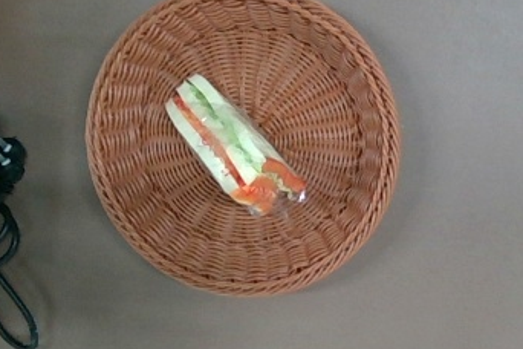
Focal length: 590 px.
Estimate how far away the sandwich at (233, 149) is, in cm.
50.8
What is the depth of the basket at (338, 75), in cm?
55.2
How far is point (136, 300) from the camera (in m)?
0.64
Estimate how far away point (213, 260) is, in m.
0.60
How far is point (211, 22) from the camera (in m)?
0.56
